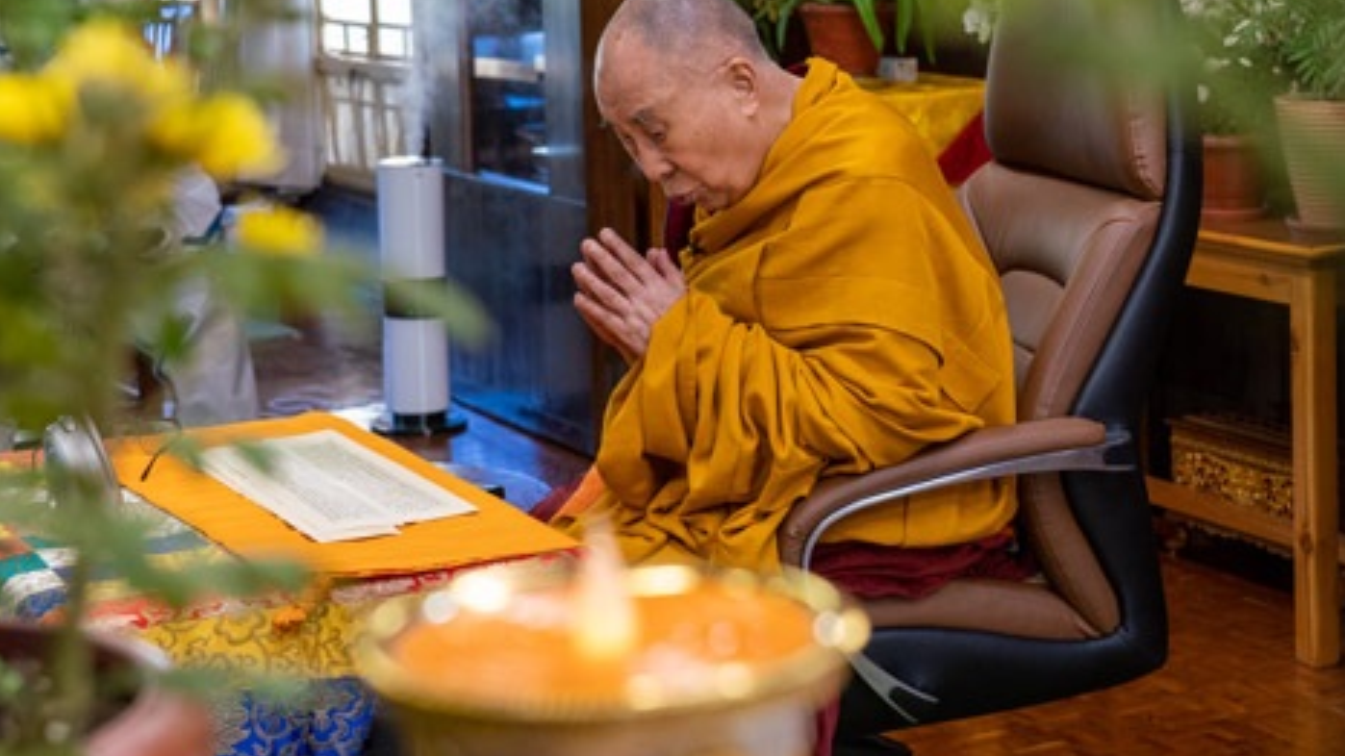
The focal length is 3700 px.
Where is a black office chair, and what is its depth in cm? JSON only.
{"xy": [1078, 393], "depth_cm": 380.7}
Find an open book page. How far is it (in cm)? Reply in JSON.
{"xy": [330, 486], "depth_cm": 382.0}
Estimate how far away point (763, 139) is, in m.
4.000
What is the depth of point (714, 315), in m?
3.803
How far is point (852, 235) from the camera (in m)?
3.848
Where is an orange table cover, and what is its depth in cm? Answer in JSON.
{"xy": [330, 558], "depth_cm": 354.2}
